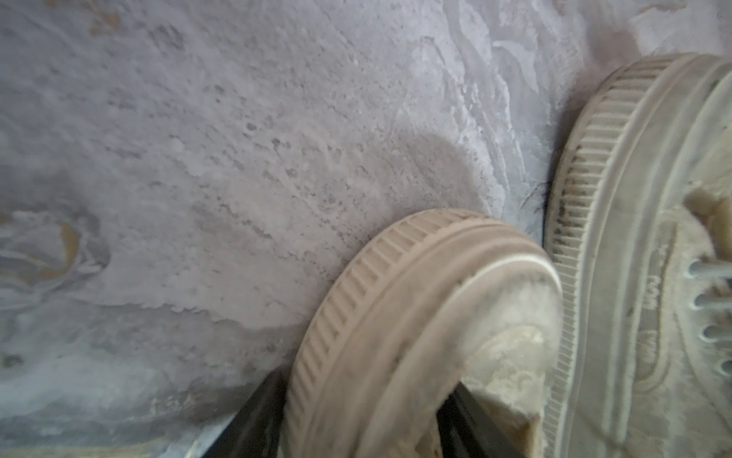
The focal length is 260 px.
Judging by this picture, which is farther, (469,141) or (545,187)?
(545,187)

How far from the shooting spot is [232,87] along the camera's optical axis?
7.7 centimetres

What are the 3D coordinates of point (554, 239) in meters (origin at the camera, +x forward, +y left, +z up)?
(0.143, -0.109, -0.003)

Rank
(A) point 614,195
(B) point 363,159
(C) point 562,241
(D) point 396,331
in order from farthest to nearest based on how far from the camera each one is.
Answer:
(C) point 562,241 → (A) point 614,195 → (B) point 363,159 → (D) point 396,331

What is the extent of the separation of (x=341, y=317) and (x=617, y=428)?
170 mm

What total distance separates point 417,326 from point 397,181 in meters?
0.058

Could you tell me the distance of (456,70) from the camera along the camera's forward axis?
0.108m

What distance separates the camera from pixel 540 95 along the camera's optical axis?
13.2 centimetres

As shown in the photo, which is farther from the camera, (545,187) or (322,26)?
(545,187)

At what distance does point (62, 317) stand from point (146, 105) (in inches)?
2.29

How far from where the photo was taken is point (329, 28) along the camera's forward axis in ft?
0.279

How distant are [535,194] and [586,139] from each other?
1.25 inches

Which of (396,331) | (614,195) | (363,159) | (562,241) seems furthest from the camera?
(562,241)

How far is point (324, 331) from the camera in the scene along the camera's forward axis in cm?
7.8

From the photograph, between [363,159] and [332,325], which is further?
[363,159]

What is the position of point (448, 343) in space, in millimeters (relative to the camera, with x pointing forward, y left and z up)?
(66, -23, -26)

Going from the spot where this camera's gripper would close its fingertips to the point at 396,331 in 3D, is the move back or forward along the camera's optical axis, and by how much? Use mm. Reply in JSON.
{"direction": "back", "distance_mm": 31}

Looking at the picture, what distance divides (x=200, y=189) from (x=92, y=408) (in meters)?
0.067

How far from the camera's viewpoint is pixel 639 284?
11.8 cm

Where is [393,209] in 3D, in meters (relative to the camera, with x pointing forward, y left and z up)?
(0.106, -0.014, 0.010)

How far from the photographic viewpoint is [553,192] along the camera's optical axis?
14.1 cm

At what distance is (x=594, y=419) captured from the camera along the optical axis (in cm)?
14.4

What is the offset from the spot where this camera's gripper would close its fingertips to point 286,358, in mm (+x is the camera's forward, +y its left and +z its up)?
(1, 27, 7)

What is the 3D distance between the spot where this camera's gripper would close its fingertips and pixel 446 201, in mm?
79

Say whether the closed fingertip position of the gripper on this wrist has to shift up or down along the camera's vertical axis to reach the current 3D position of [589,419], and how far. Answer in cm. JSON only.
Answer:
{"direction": "down", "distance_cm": 4.8}

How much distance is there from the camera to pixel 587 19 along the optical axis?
13.8cm
